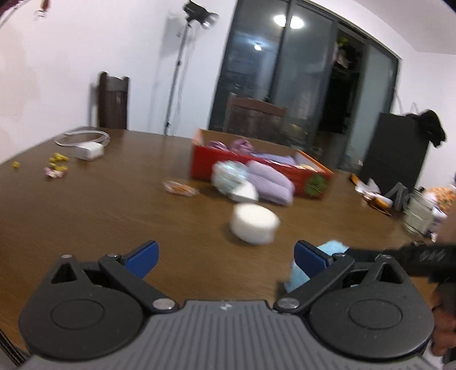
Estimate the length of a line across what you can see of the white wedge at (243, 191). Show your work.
Actual size ≈ 4.9 cm
Opposite edges: (231, 191), (257, 192)
Apparent size = sqrt((257 - 231)^2 + (192 - 191)^2) = 26 px
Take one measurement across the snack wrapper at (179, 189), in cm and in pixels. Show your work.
Actual size ≈ 6.3 cm
Opposite edges: (163, 185), (196, 194)
Apparent size = sqrt((196 - 163)^2 + (194 - 185)^2) = 34 px
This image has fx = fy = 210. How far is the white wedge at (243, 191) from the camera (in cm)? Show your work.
Depth = focal length * actual size / apparent size = 210 * 4.9 / 26 = 39.6 cm
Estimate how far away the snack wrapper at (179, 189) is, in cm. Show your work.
Depth = focal length * actual size / apparent size = 210 * 6.3 / 34 = 38.9 cm
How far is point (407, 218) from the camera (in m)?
0.44
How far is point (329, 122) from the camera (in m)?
2.66
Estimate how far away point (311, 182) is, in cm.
46.0
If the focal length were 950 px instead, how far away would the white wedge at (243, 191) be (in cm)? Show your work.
Depth = focal length * actual size / apparent size = 950 * 4.9 / 26 = 179.0 cm
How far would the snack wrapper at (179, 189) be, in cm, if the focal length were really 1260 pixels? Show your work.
Depth = focal length * actual size / apparent size = 1260 * 6.3 / 34 = 233.5 cm
